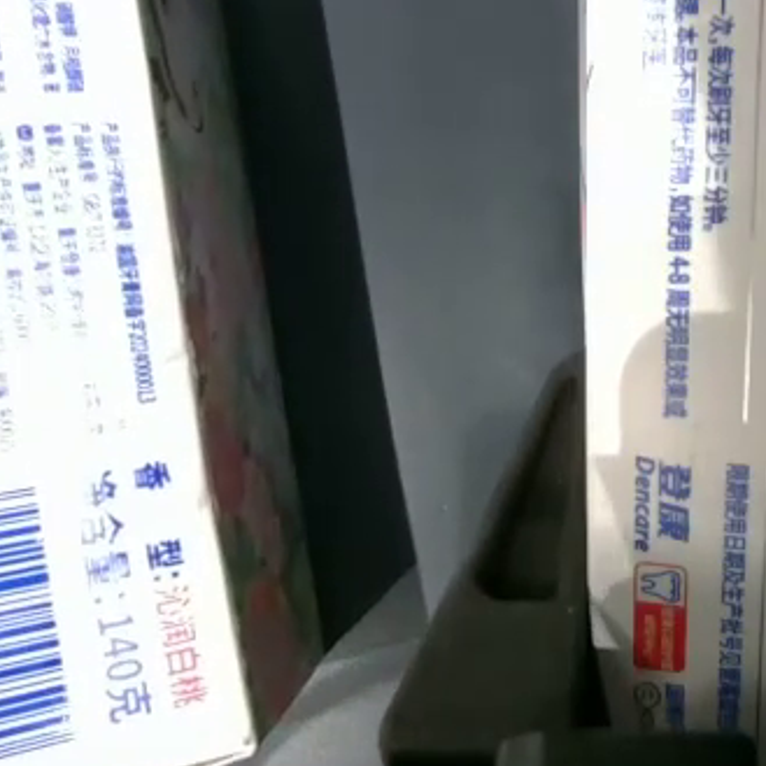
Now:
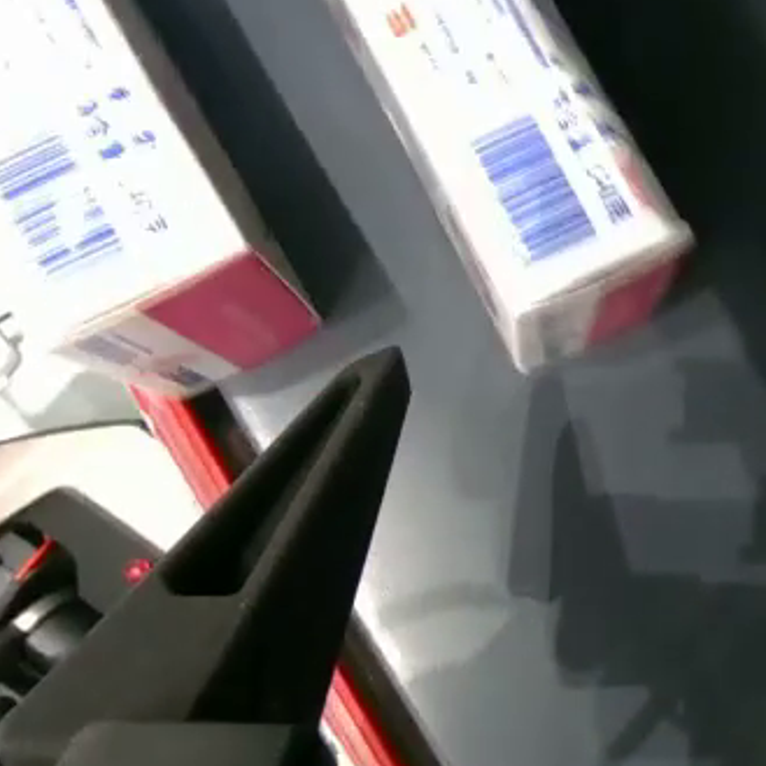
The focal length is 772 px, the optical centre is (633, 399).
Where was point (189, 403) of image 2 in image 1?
hidden
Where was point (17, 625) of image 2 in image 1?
out of view
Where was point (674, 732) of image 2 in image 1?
out of view
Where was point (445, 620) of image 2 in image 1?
out of view
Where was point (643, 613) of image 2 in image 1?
out of view
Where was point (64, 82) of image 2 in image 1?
[87, 435]
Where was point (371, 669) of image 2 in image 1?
out of view
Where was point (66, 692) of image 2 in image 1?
on the gripper
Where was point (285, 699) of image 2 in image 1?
on the gripper
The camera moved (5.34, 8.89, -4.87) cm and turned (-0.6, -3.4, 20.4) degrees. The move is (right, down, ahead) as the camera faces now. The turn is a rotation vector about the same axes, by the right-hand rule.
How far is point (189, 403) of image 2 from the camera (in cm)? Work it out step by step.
In image 1: hidden, so can't triangulate
Depth by eye ≈ 20.9 cm
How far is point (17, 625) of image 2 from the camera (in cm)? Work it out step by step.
In image 1: out of view, so can't triangulate
Depth by eye ≈ 81.7 cm
